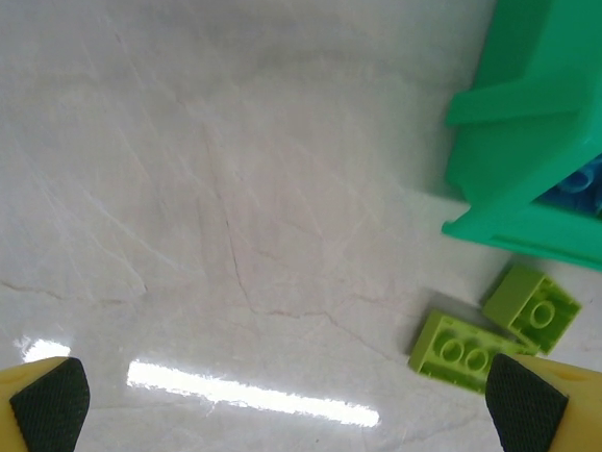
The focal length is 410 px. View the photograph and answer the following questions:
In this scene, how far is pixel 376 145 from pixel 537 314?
0.119m

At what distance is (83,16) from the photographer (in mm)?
150

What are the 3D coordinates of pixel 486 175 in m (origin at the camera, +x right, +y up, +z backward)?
(0.075, 0.020, -0.167)

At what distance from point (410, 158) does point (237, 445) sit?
160 millimetres

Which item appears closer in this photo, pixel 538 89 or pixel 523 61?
pixel 538 89

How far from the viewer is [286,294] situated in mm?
190

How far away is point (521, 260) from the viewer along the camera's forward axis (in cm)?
22.2

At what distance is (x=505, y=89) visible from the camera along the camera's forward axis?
16.1 cm

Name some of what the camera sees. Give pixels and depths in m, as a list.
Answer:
- green bin [540,128]: 0.143 m

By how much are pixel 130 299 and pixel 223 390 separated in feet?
0.199

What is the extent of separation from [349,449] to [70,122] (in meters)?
0.202

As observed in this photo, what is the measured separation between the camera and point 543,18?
0.537 feet

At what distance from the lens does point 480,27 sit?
194 mm

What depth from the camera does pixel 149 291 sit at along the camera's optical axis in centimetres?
17.3

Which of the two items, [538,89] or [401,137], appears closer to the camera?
[538,89]

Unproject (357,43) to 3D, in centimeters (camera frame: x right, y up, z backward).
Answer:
(2.5, 8.0, -18.0)

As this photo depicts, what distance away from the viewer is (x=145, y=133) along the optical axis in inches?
6.39
